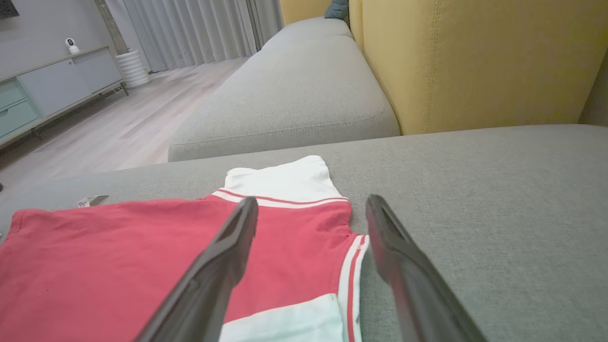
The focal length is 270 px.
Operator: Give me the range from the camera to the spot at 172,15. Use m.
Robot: It's 3.421 meters away.
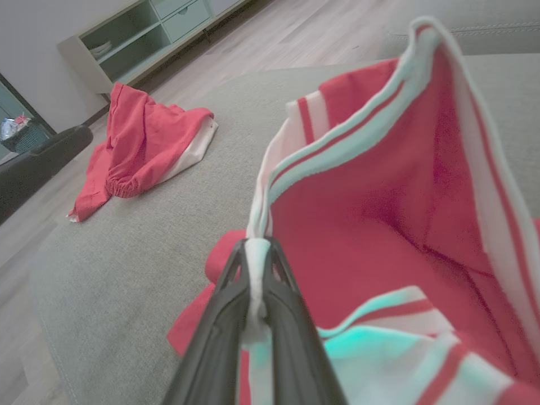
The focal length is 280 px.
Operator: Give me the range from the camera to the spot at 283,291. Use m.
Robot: It's 0.075 meters away.
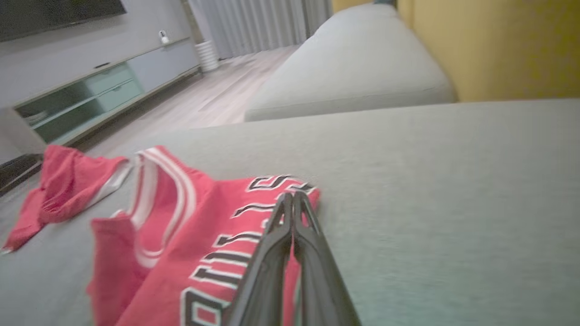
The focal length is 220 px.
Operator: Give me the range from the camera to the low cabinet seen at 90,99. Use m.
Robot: It's 1.804 meters away.
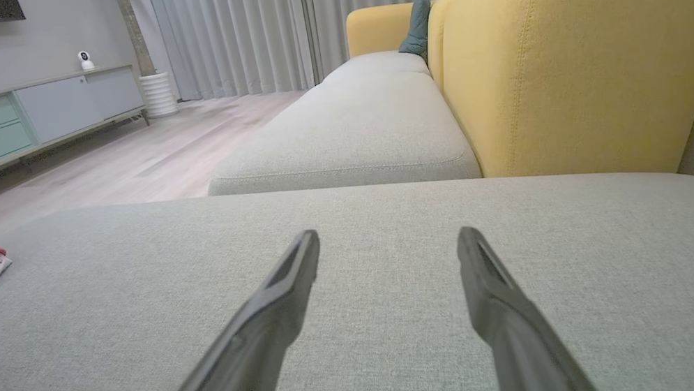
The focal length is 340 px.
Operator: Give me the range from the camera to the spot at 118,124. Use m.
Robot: It's 3.291 meters away.
